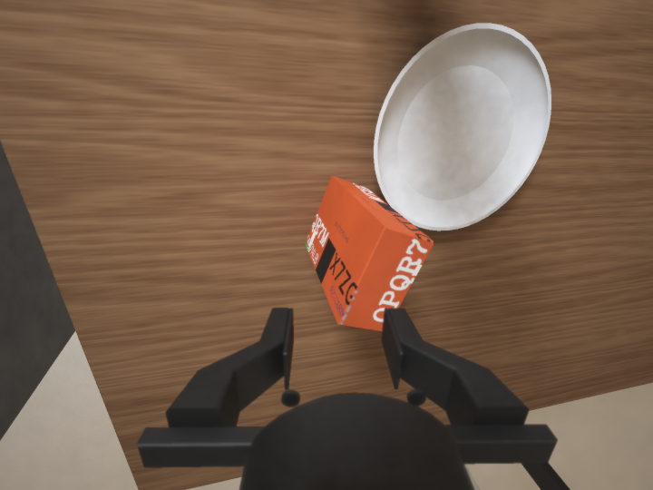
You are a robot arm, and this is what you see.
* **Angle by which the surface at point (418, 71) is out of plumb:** 66°
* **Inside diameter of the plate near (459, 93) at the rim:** 7.1 inches
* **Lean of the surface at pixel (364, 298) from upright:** 90°
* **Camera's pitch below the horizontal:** 61°
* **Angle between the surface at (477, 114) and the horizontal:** 0°
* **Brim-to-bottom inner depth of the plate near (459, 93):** 0.5 inches
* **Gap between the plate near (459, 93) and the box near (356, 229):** 0.3 inches
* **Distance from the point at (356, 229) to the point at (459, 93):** 7.1 inches
